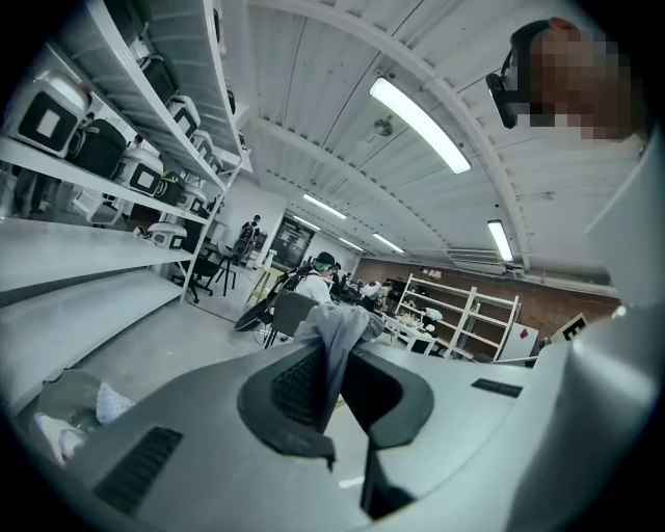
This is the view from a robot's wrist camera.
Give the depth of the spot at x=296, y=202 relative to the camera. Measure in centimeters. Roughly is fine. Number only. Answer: 463
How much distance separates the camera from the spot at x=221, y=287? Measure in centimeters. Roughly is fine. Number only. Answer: 251
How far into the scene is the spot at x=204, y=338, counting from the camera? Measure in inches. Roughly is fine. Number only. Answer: 47
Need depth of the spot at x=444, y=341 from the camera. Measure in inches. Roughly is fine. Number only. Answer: 129
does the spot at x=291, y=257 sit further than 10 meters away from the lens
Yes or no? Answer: no
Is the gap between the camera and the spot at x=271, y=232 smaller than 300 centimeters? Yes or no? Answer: no
